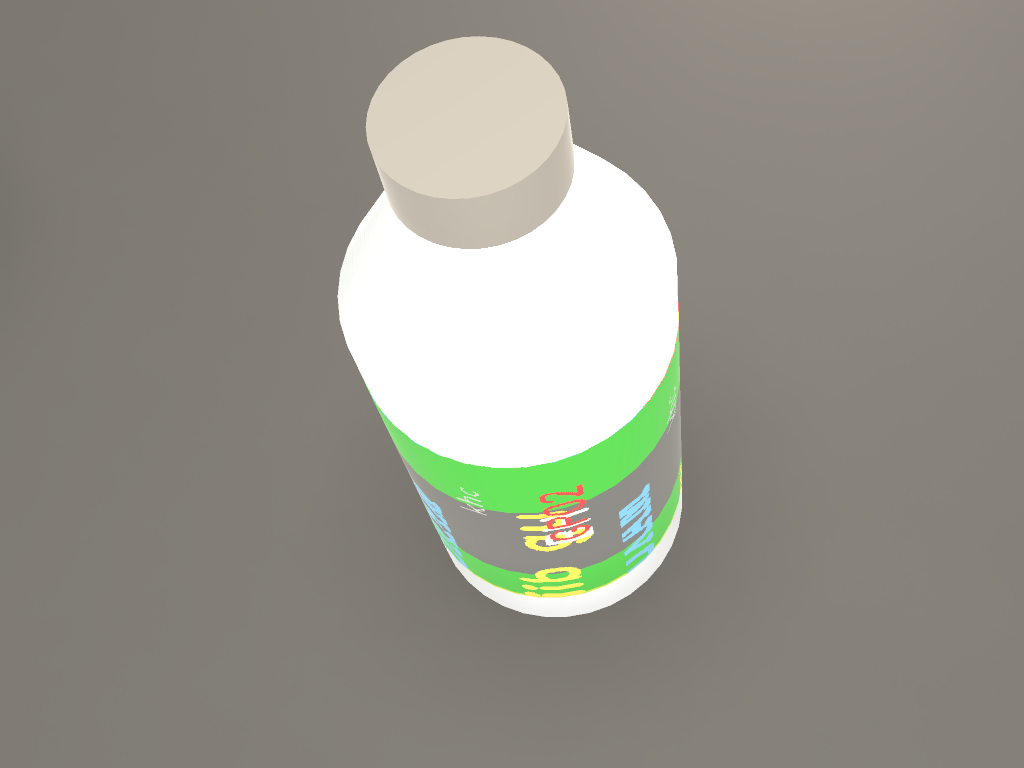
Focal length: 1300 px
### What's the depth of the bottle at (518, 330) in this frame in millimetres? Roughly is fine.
206 mm

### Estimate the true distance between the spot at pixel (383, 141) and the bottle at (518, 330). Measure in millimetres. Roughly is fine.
37 mm

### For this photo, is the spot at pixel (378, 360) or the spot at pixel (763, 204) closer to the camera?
the spot at pixel (378, 360)

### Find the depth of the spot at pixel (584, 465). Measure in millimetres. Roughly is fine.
234 mm

